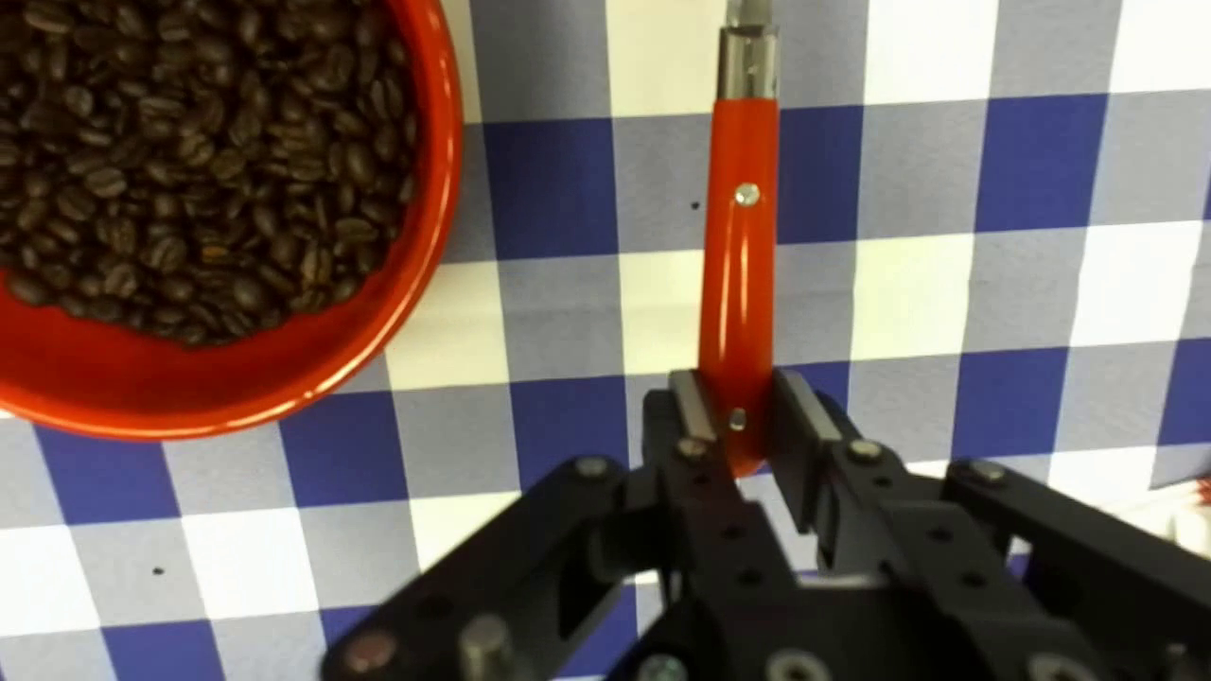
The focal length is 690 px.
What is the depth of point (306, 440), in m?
0.24
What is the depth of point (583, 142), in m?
0.22
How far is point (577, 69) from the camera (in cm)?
21.3
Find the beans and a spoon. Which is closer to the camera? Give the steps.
Beans: at (209, 161), depth ≈ 19.9 cm
Spoon: at (738, 255), depth ≈ 15.3 cm
Comparison: 15.3 < 19.9
Answer: spoon
